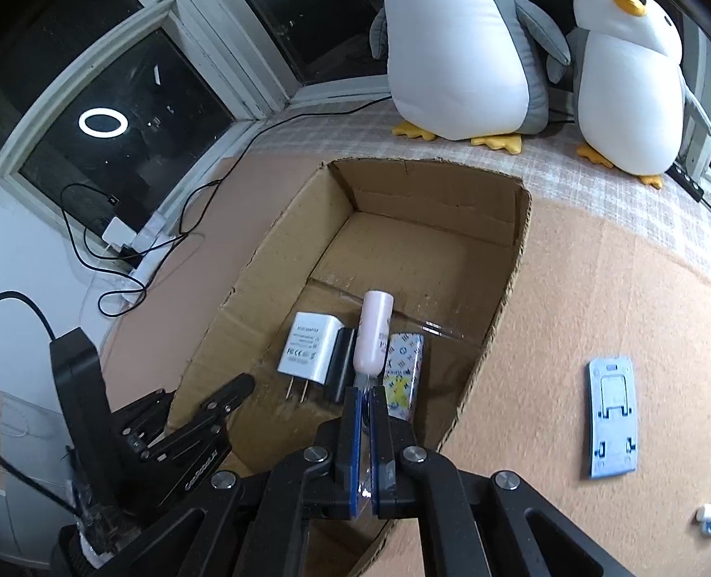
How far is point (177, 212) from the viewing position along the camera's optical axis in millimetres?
462

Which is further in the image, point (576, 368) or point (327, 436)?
point (576, 368)

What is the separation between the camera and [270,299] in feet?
0.765

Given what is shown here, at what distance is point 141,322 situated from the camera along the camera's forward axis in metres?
0.364

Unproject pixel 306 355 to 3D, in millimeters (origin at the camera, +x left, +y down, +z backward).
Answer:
(34, 45, -196)

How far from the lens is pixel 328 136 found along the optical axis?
1.283 ft

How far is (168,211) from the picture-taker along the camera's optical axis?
463mm

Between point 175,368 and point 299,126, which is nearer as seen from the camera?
point 175,368

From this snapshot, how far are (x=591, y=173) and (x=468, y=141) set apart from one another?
13.9 centimetres

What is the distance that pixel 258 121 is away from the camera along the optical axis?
1.765 ft

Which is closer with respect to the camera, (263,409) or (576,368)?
(576,368)

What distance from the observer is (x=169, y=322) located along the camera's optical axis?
329 millimetres

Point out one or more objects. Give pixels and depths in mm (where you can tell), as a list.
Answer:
- patterned tube (404, 370): 176 mm
- blue phone stand (611, 415): 119 mm
- pink tube (373, 339): 187 mm
- cardboard box (503, 292)
- white power adapter (308, 353): 196 mm

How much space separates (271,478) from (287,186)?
351 millimetres

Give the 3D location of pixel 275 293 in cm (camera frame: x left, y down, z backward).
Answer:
(6.5, 0.3, -23.5)

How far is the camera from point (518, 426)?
147 millimetres

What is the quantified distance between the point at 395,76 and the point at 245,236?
25.4 cm

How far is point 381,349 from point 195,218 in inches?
15.80
